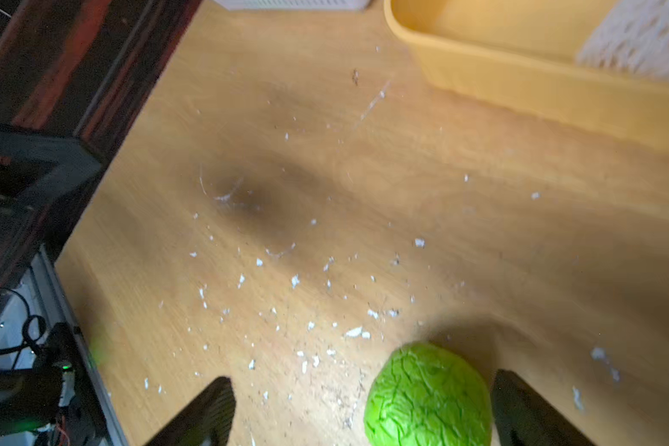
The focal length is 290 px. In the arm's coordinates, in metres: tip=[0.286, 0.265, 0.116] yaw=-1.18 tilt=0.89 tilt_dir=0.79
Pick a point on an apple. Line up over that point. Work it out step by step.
Apple: at (428, 414)
Going straight down, the gripper lands at: (411, 368)
Error right in the image: about 0.009 m
Error up in the image: about -0.018 m
Image right, in the arm's axes = (cos(yaw), sin(yaw)) = (cos(-1.18), sin(-1.18)) = (0.381, -0.925)
Image up, in the arm's axes = (-sin(yaw), cos(yaw)) = (0.925, 0.381)
Move = error right * image right + error up * image up = 0.009 * (0.381, -0.925) + (-0.018) * (0.925, 0.381) = (-0.013, -0.015) m
Target = tip + move = (0.286, 0.265) + (-0.013, -0.015) = (0.273, 0.250) m
Distance to move = sqrt((-0.013)^2 + (-0.015)^2) = 0.01985 m
Lined up already (within 0.02 m)? 0.01985 < 0.02, so yes
